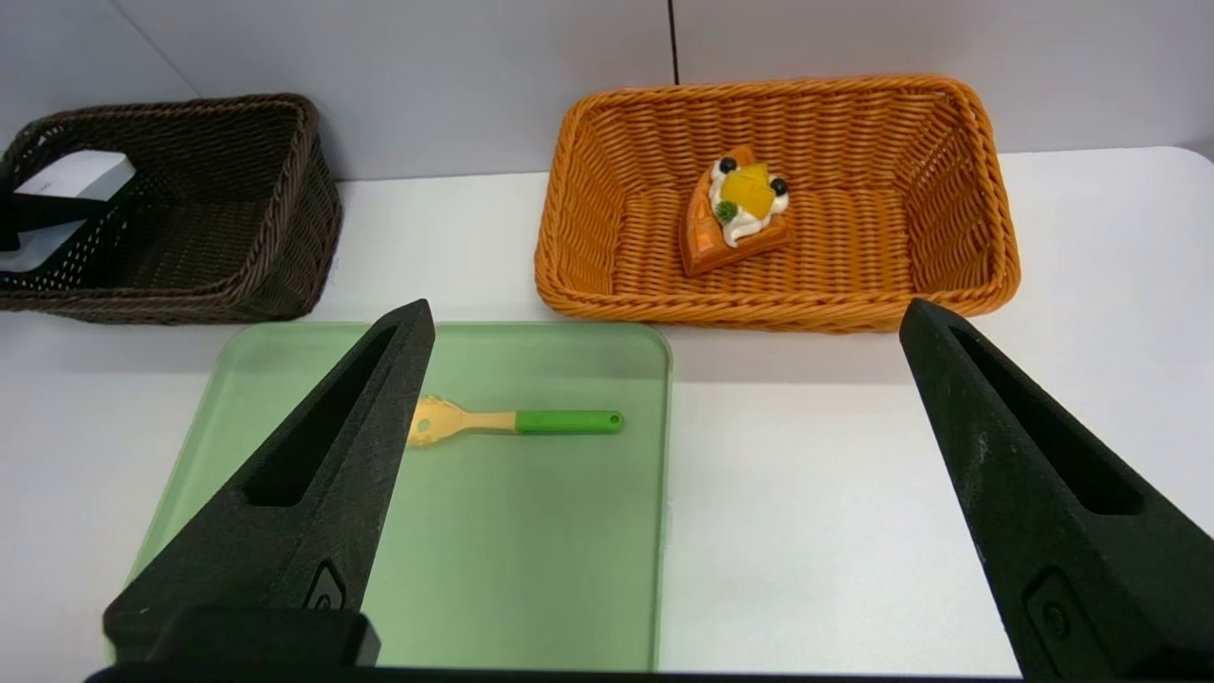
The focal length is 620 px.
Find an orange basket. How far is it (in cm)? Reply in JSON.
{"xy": [878, 143], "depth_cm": 46.5}
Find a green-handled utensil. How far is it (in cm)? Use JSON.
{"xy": [440, 418], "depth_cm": 45.3}
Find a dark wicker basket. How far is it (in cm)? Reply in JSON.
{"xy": [209, 252], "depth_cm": 57.3}
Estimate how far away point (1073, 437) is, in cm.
8.0
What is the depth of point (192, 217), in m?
0.597
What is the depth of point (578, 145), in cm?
46.5
